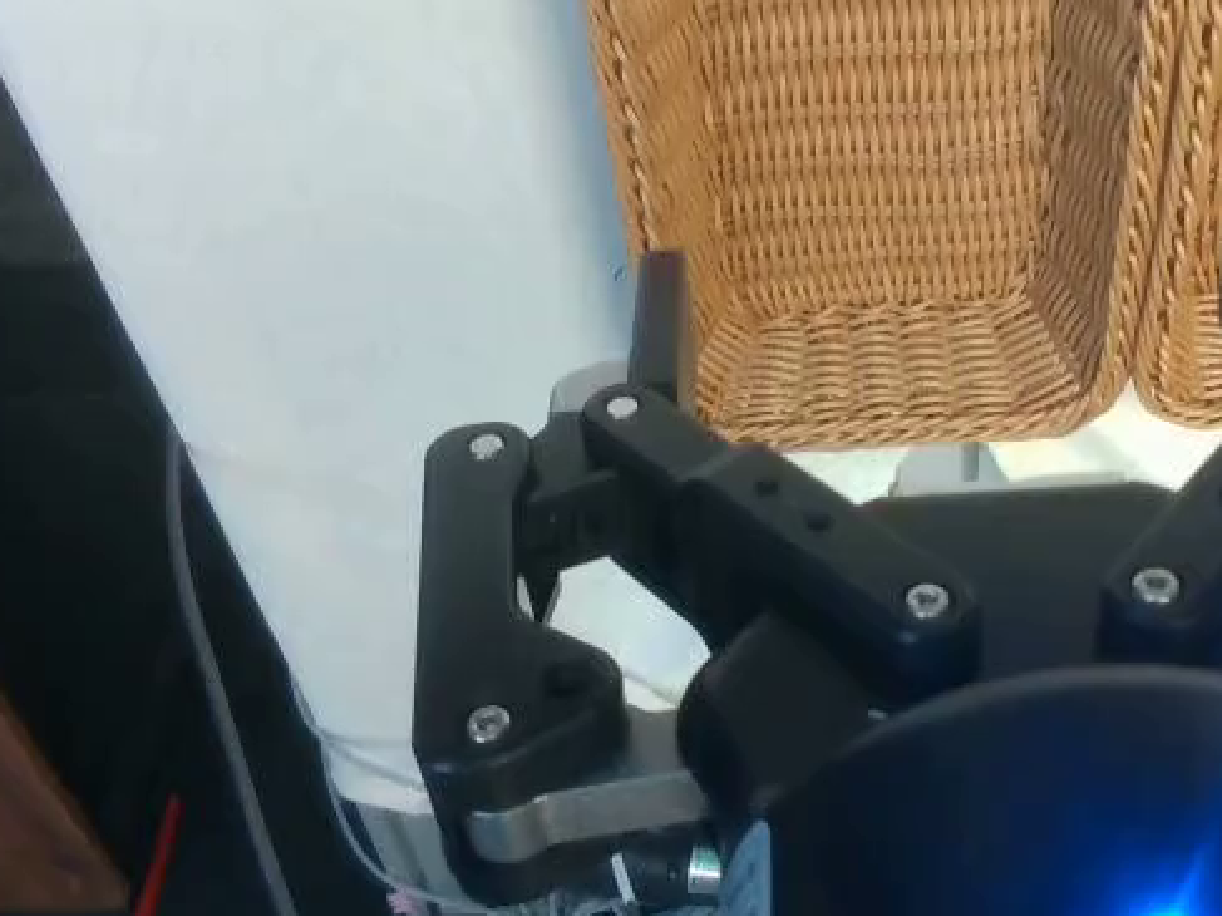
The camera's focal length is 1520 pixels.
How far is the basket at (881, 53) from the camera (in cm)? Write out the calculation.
Physical span ≈ 19.7 cm
Opposite edges: (611, 143), (1163, 143)
Apparent span = 1163 - 611 = 552 px
Distance from the camera = focal length × physical span / apparent span = 1520 × 19.7 / 552 = 54.2 cm
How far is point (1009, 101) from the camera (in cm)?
59.6
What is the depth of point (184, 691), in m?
1.240
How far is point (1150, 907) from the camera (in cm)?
10.4
